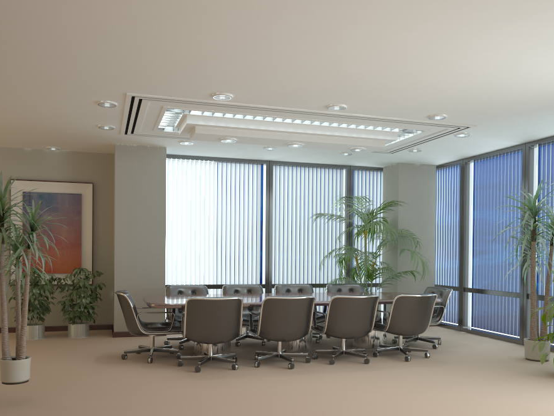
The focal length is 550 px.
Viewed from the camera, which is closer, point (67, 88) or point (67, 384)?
point (67, 384)

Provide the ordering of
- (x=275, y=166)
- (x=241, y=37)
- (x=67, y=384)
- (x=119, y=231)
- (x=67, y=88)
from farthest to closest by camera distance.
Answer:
(x=275, y=166)
(x=119, y=231)
(x=67, y=88)
(x=67, y=384)
(x=241, y=37)

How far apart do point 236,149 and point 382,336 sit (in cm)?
380

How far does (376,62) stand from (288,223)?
5610mm

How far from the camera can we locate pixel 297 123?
7.31 meters

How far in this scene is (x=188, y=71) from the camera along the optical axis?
530 centimetres

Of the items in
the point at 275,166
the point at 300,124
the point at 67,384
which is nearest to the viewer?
the point at 67,384

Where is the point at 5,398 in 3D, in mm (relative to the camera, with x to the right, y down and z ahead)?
(-2485, 1738, 4909)

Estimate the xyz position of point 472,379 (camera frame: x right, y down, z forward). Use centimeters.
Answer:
(214, 186, 587)

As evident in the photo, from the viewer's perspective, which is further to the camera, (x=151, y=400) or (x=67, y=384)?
(x=67, y=384)

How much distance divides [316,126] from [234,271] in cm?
365

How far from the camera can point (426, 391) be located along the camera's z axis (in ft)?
17.5

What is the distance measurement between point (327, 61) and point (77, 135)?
15.3 ft

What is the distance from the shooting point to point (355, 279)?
10.7 metres

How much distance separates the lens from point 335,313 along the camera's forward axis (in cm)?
658

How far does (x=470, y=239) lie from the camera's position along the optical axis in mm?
9717

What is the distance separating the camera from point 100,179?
9.57 meters

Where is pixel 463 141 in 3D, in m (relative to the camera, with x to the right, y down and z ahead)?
(2.79, -0.98, 8.38)

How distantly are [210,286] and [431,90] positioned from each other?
5461 millimetres

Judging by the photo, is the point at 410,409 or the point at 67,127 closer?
the point at 410,409

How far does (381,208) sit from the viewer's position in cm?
973

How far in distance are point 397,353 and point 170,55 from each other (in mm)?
4847

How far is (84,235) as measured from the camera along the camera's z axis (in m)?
9.40
